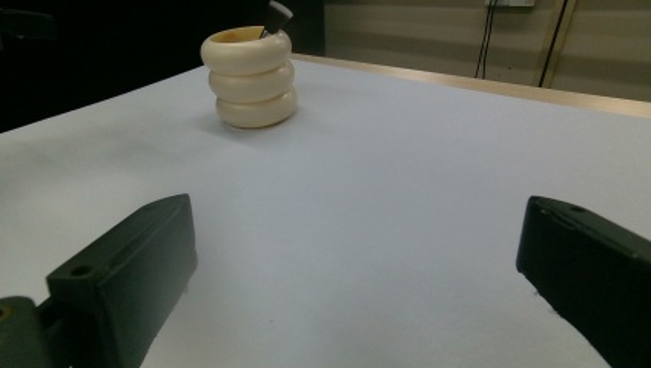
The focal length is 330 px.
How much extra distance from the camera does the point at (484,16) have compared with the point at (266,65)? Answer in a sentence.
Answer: Relative to the point at (266,65), the point at (484,16) is further back by 0.958 m.
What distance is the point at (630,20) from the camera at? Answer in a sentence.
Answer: The image puts the point at (630,20) at a depth of 1.109 m.
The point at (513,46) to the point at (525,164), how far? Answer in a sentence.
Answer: In the real scene, the point at (513,46) and the point at (525,164) are separated by 1.286 m, point to point.
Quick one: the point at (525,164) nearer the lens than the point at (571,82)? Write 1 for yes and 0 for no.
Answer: 1
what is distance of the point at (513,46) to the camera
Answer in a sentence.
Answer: Relative to the camera, the point at (513,46) sits at a depth of 1.320 m.
